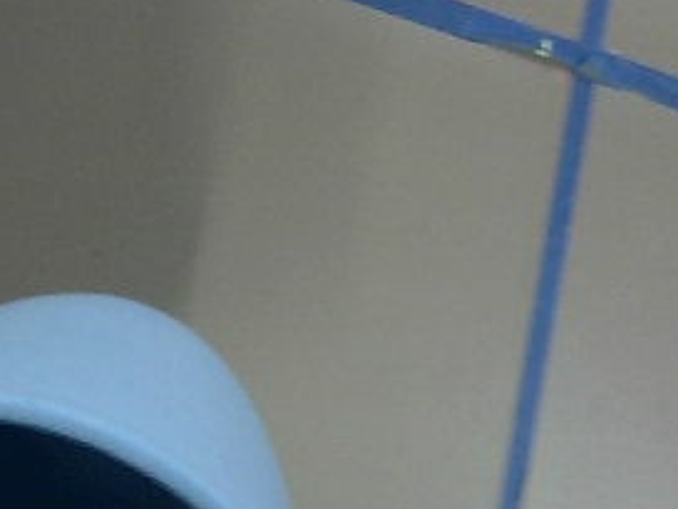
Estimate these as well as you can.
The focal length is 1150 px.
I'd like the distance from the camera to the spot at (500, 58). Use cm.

35.1 cm

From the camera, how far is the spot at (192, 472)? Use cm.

12.6 cm

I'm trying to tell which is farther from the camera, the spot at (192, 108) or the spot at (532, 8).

the spot at (532, 8)

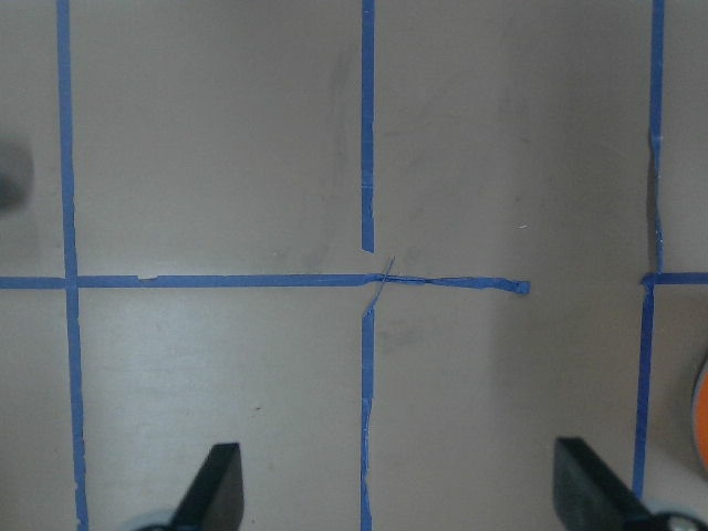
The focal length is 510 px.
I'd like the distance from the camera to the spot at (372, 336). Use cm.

43.6 cm

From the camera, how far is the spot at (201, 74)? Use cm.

41.4 cm

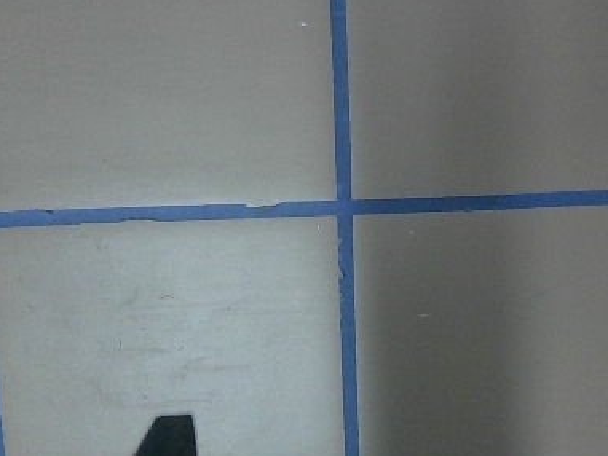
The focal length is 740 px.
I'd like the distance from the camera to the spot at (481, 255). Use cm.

48.1 cm

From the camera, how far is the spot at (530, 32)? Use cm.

47.1 cm

